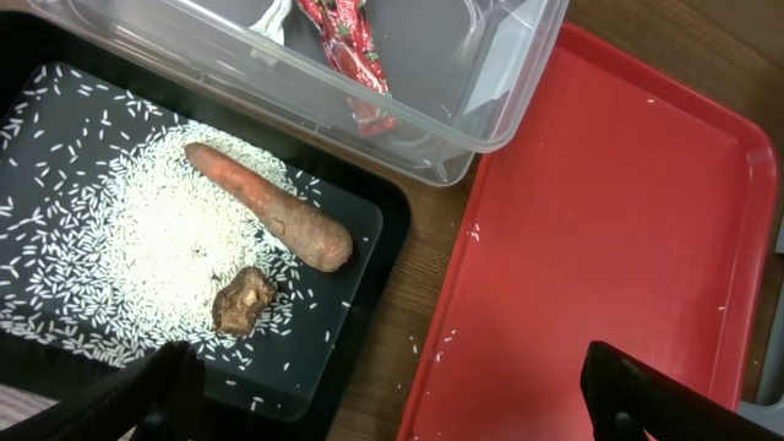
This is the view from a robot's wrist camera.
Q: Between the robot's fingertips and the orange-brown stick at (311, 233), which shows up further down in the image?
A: the robot's fingertips
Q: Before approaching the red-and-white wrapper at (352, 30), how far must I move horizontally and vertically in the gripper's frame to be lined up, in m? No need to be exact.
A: 0.03 m to the left / 0.07 m up
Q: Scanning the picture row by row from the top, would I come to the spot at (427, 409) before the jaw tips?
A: no
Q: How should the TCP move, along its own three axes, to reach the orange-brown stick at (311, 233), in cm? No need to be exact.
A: 5 cm to the left / 5 cm down / 15 cm forward
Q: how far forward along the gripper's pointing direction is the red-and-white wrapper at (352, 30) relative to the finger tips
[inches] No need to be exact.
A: approximately 10 in
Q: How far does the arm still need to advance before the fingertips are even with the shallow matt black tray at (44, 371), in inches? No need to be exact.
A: approximately 4 in
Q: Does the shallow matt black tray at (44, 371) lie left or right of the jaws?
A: left
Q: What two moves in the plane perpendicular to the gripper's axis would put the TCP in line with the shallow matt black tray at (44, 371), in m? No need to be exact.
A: 0.21 m to the left / 0.12 m down
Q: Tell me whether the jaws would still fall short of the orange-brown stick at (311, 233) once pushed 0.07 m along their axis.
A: yes
